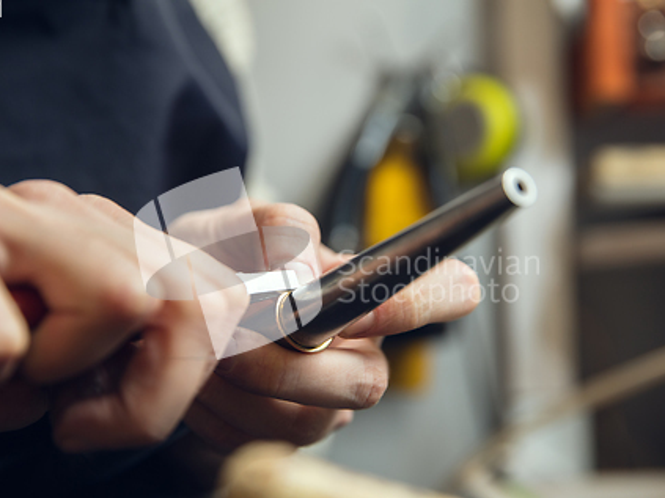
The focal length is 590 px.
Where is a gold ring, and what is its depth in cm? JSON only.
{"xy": [288, 336], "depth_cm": 18.7}
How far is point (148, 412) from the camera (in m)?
0.165
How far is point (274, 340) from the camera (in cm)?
18.8
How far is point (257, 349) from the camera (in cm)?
18.6
